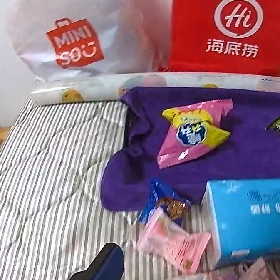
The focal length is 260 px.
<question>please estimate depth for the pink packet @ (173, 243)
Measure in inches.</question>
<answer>9.8 inches.</answer>
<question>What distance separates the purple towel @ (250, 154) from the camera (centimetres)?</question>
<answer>35.9 centimetres.</answer>
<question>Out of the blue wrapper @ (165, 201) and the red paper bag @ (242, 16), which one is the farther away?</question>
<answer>The red paper bag.</answer>
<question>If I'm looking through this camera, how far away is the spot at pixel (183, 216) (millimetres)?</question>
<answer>299 millimetres.</answer>
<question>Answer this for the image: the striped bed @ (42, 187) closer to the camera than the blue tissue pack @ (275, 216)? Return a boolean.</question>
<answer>False</answer>
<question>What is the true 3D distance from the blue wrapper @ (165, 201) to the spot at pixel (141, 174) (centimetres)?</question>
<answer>7.6 centimetres.</answer>
